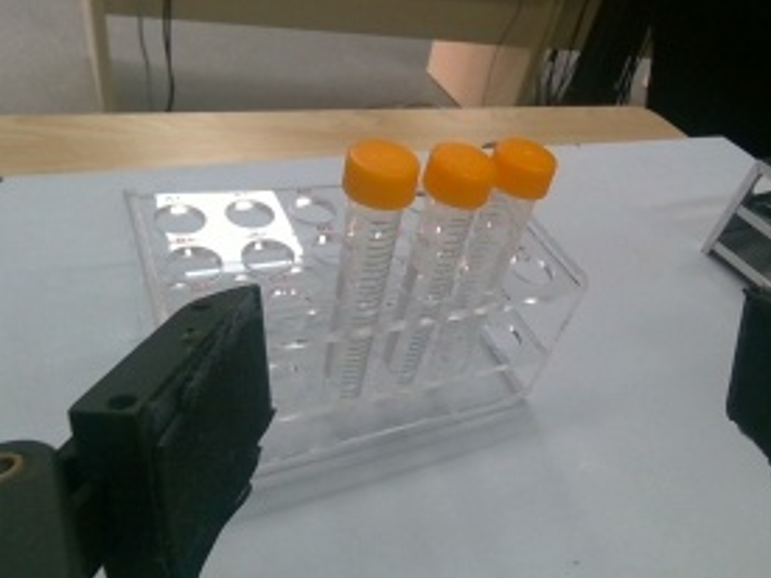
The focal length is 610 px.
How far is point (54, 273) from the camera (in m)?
0.269
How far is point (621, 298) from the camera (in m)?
0.359
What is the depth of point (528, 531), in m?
0.232
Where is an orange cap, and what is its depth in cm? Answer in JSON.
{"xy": [382, 169], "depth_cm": 16.5}
